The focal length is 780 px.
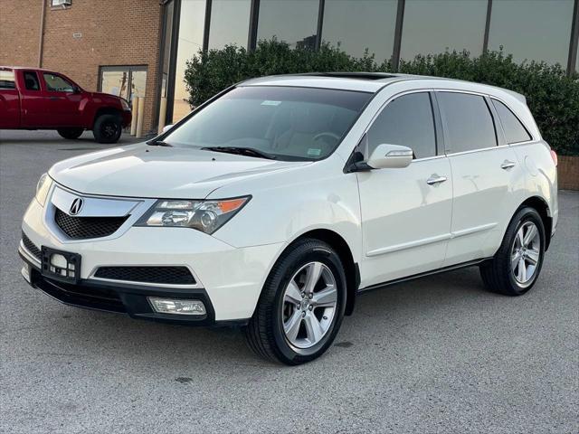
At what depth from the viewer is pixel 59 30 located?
27266 millimetres

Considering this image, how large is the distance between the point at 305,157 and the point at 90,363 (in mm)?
1755

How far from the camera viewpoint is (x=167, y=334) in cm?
489

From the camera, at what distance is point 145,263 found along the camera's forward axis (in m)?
4.01

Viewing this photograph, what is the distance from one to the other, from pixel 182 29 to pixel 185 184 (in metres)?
19.4

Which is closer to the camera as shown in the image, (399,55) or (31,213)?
(31,213)

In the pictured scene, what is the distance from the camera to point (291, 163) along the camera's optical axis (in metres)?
4.66

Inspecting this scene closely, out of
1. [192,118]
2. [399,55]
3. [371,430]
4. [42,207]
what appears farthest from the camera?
[399,55]

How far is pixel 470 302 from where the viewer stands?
629 cm

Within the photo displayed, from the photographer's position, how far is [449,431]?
3.71 m

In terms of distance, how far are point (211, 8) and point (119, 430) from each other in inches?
764

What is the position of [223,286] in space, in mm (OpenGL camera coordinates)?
(-341, -360, -4055)

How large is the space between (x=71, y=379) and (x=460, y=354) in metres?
2.36

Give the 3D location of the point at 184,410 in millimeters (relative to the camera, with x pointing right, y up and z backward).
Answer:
(-510, -938, -3773)

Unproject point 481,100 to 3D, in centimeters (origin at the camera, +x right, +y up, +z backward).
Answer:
(154, 93, -626)

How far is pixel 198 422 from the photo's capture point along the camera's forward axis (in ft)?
12.0

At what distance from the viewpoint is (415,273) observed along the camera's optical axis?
17.8 feet

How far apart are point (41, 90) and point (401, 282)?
1530cm

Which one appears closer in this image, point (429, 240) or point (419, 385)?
point (419, 385)

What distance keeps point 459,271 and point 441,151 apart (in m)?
2.18

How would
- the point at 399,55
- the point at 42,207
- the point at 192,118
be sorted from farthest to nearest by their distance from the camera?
the point at 399,55 > the point at 192,118 > the point at 42,207

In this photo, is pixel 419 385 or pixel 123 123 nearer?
pixel 419 385

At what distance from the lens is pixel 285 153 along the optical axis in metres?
4.96
